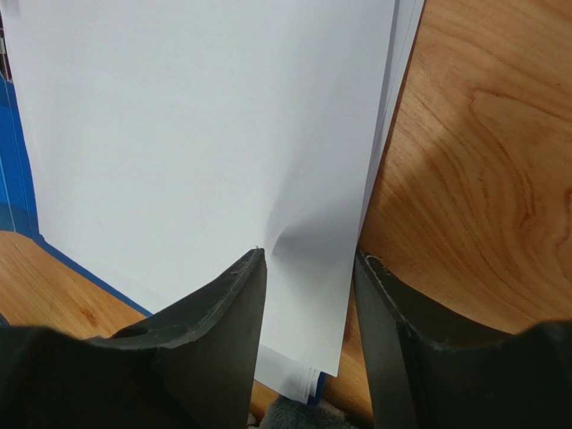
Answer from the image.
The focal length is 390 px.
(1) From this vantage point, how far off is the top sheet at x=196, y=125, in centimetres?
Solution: Approx. 17 centimetres.
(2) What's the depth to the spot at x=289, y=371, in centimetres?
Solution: Approx. 19 centimetres.
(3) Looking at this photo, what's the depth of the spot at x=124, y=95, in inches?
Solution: Approx. 7 inches.
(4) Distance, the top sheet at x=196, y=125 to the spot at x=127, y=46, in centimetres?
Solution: Approx. 5 centimetres.
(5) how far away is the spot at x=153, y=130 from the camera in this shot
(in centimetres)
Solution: Approx. 19 centimetres.
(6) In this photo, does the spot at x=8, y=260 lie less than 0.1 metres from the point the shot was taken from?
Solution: No.
